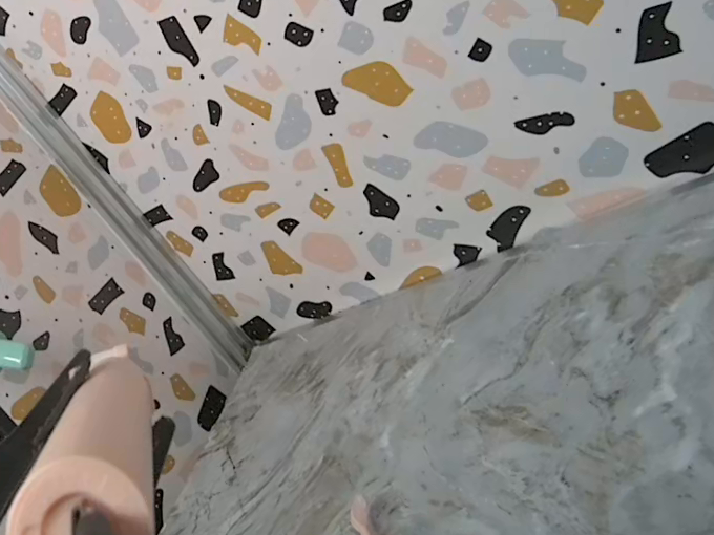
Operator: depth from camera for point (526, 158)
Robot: 71.2 centimeters
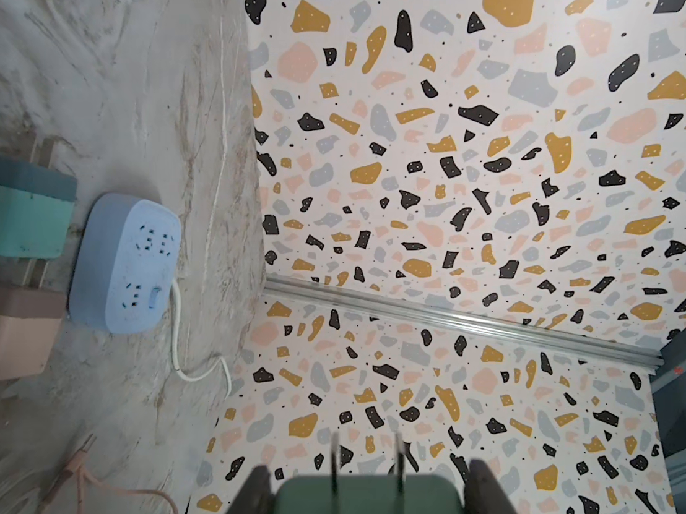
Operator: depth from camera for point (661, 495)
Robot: 85.6 centimeters
